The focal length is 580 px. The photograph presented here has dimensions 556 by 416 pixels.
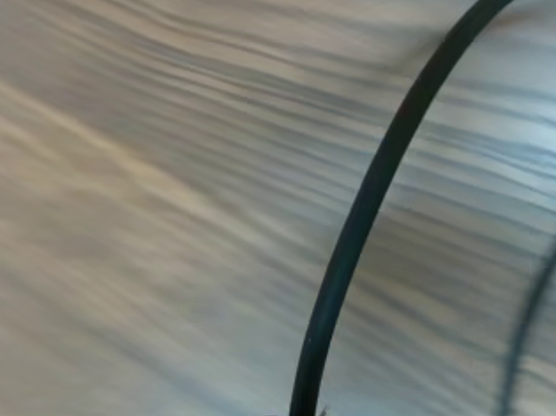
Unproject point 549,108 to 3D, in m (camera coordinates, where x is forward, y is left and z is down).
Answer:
(0.179, -0.086, -0.031)

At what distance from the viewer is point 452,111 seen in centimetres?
18.8

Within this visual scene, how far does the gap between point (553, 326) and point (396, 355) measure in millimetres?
53

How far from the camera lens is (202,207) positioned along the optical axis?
0.709 feet

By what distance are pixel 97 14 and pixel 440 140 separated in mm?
135

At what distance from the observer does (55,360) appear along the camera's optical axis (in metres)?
0.24

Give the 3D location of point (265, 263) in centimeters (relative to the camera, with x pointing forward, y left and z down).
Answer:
(21.0, 0.4, 2.1)

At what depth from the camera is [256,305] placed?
21.2cm

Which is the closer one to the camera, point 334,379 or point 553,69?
point 553,69

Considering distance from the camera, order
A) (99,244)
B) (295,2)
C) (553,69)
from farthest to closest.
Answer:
1. (99,244)
2. (295,2)
3. (553,69)

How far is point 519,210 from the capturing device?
184 millimetres

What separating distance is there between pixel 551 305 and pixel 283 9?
135 mm

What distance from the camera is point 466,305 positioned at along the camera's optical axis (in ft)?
0.62

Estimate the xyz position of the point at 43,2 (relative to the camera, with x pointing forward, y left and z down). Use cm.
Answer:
(23.0, 9.0, -7.9)

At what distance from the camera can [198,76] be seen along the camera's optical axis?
213 millimetres

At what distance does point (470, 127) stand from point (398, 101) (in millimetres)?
25

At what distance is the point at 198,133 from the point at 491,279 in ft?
0.38

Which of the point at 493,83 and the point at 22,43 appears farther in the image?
the point at 22,43

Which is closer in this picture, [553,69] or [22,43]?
[553,69]

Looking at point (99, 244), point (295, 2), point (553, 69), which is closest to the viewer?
point (553, 69)

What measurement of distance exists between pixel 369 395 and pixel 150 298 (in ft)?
0.30

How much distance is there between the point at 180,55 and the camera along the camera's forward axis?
214 millimetres

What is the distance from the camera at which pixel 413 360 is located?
196 millimetres
